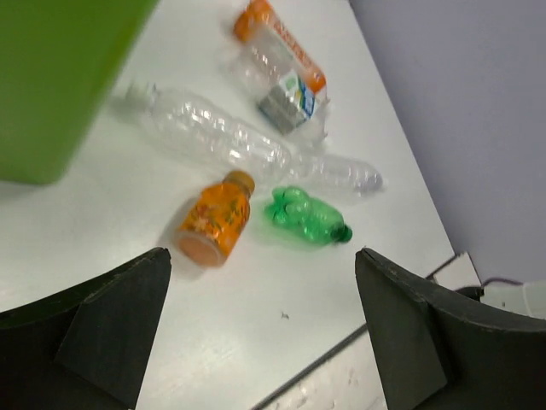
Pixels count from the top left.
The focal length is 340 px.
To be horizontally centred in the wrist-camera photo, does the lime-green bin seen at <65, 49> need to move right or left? right
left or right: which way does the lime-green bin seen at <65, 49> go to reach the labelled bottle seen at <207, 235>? right
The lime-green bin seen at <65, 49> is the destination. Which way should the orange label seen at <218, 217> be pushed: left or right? left
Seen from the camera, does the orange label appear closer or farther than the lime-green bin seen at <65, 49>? farther
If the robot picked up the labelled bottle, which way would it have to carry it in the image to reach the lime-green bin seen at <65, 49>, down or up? up
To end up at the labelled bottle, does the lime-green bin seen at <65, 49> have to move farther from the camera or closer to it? farther
